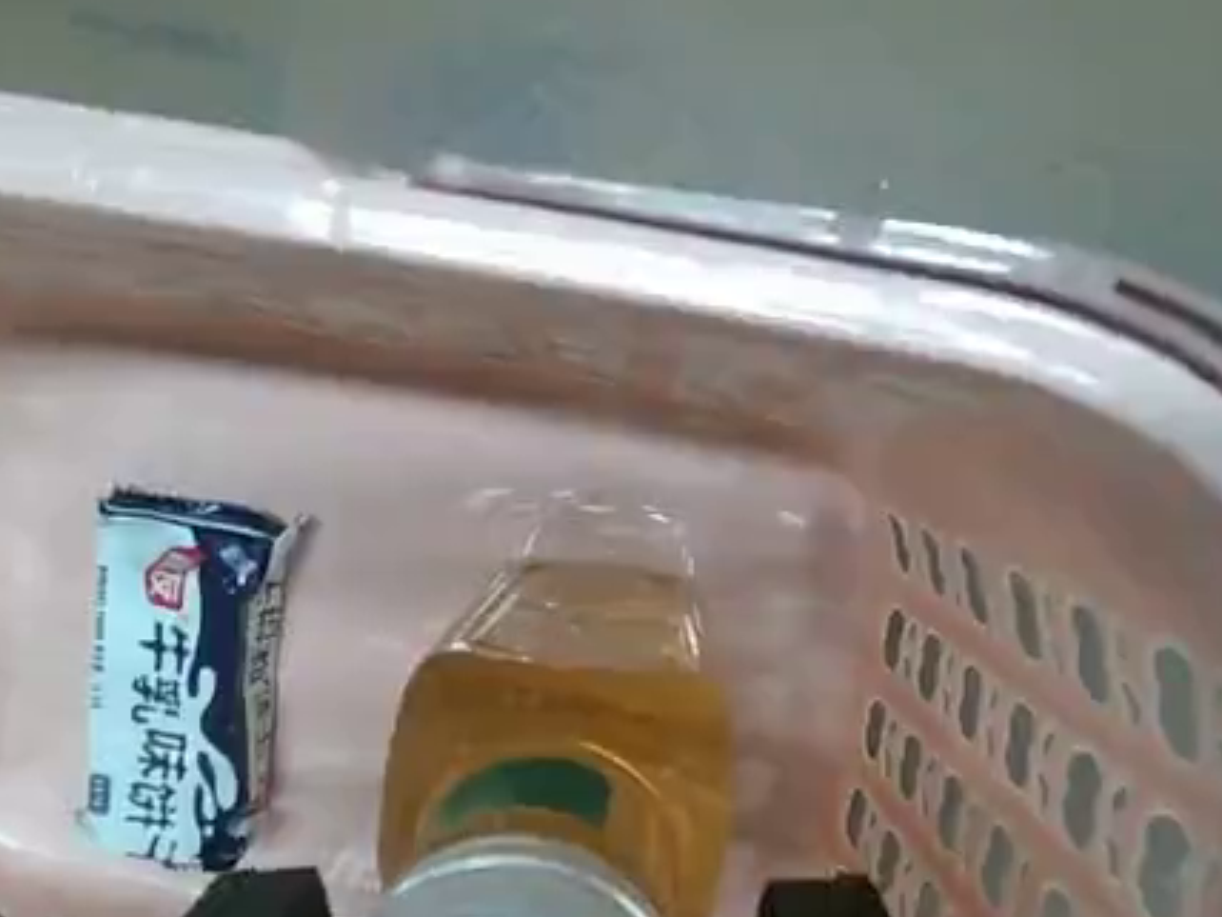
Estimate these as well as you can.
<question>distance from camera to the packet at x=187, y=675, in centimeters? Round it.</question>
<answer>26 centimeters</answer>
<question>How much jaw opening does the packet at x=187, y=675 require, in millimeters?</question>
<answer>42 millimeters</answer>
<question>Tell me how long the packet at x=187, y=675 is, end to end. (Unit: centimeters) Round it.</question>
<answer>9 centimeters</answer>
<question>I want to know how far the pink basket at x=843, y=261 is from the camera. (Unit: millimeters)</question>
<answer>103 millimeters</answer>
